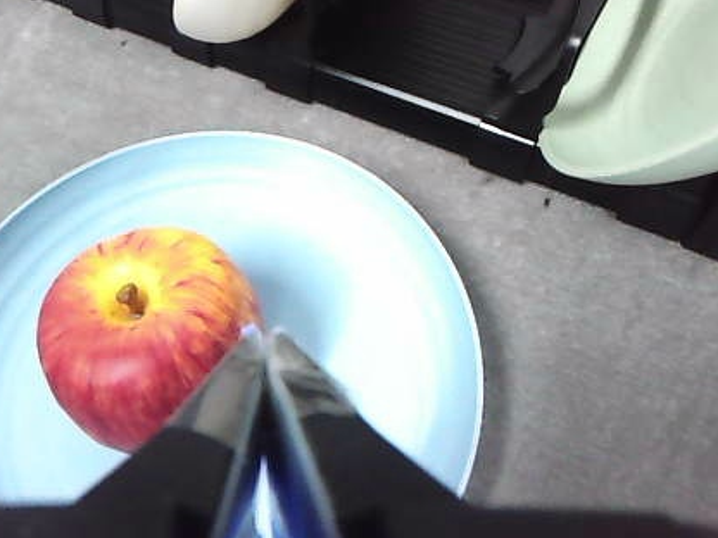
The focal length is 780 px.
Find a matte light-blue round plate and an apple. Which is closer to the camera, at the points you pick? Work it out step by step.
Matte light-blue round plate: pixel (349, 271), depth ≈ 30.1 cm
Apple: pixel (151, 306), depth ≈ 23.1 cm
Depths: 23.1 < 30.1
Answer: apple
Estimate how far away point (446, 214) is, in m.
0.316
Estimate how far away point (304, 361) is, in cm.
11.8
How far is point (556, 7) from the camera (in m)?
0.322
